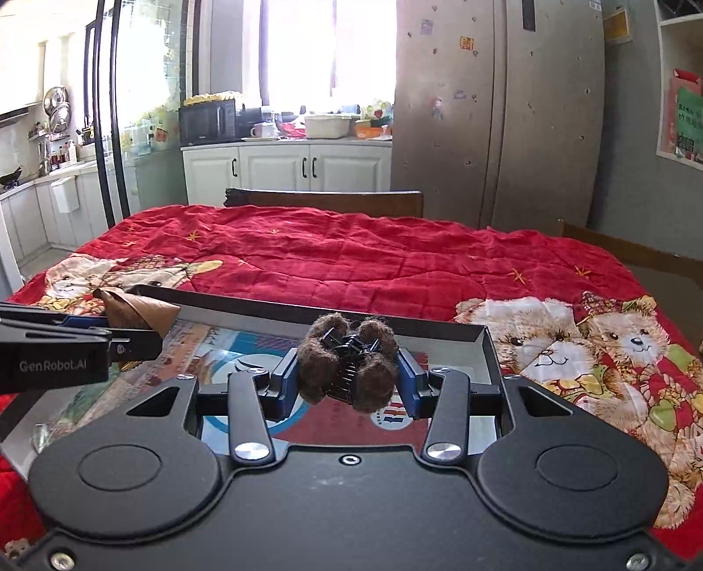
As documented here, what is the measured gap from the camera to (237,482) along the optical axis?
47mm

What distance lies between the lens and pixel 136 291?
0.27 metres

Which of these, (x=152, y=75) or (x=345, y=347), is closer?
(x=345, y=347)

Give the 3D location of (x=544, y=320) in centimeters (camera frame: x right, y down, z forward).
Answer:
(19.5, 4.4, 28.6)

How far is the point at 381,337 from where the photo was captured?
5.36 inches

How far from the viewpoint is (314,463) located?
5.4cm

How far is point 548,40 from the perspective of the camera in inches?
33.86

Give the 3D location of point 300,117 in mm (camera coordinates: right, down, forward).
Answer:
(-314, -1010, 1881)

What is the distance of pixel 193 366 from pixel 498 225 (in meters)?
1.31

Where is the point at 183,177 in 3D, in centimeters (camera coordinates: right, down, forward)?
(-117.2, -70.3, 202.5)

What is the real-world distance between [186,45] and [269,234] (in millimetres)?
2262

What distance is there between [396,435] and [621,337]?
27.1 centimetres

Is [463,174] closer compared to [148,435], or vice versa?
[148,435]

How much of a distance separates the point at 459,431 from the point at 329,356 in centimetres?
6.8

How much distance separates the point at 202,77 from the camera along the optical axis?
187.8 centimetres

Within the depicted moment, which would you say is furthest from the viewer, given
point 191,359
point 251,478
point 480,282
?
point 480,282

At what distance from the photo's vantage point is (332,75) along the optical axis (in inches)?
73.68

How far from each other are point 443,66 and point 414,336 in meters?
1.21

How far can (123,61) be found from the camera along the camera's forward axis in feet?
4.09

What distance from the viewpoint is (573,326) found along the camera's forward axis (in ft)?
0.92

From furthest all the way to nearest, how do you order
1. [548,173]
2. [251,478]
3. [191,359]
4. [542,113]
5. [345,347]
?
[548,173] > [542,113] > [191,359] > [345,347] > [251,478]

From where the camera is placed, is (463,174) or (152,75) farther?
(152,75)

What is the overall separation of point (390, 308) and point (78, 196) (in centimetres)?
293.9
